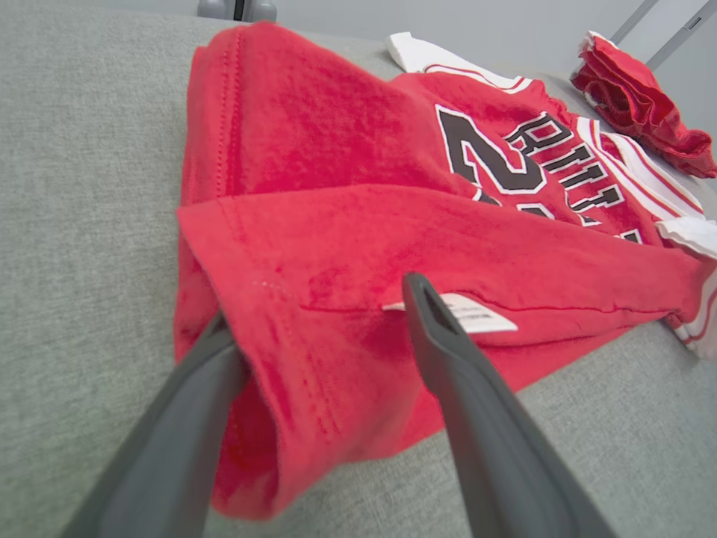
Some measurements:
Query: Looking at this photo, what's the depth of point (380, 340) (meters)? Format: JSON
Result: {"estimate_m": 0.124}
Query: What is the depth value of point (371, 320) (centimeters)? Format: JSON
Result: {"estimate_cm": 12.4}
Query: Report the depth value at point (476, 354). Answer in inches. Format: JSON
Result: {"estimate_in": 3.1}
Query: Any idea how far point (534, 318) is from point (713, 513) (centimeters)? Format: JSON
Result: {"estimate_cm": 13.6}
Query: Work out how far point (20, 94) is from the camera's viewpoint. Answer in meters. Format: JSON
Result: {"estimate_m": 0.148}
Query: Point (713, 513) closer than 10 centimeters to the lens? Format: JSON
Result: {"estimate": false}
